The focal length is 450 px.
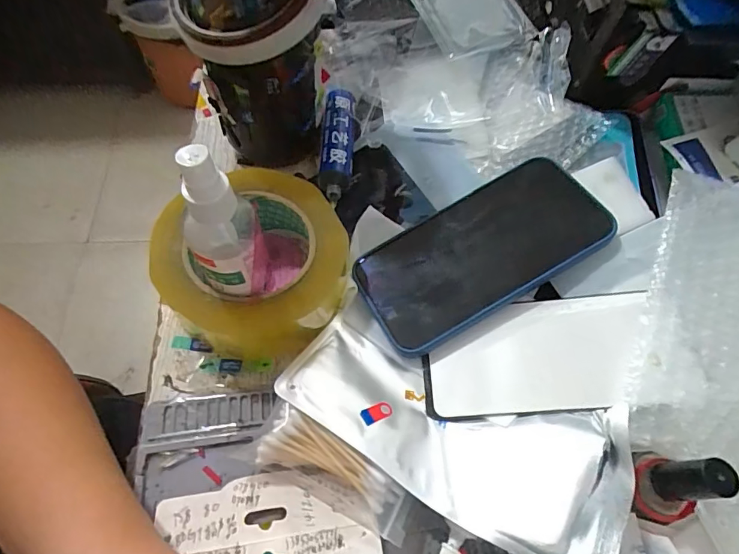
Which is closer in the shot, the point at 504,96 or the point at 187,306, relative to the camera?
the point at 187,306

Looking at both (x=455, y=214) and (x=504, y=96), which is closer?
(x=455, y=214)

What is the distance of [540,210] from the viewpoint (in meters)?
0.30

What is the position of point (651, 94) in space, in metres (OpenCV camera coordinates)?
(0.222, -0.144, 0.355)

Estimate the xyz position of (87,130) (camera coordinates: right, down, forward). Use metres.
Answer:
(-0.844, -0.439, 1.347)

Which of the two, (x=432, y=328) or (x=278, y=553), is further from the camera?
(x=432, y=328)

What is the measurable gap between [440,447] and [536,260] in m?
0.13

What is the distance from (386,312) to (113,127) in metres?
1.41

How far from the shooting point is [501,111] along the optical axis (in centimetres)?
36.2

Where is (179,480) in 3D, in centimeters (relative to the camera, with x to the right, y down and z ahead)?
(-10.8, 11.6, 25.6)

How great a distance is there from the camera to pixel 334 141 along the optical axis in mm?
345

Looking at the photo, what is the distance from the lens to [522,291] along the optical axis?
0.28m

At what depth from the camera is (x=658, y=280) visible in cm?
26.0

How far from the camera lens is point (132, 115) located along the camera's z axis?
1392 millimetres

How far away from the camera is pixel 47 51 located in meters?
1.30

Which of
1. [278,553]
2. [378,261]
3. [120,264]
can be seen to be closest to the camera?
[278,553]

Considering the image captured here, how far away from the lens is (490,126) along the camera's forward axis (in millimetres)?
355

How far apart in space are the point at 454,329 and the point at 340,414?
87 mm

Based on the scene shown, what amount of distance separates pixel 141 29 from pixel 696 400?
4.560 feet

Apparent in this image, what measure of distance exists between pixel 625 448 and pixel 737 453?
55 millimetres

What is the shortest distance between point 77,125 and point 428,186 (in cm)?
141.5

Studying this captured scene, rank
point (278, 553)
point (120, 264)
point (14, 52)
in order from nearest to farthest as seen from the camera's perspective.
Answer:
point (278, 553) < point (120, 264) < point (14, 52)

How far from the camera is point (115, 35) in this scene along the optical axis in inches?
47.77
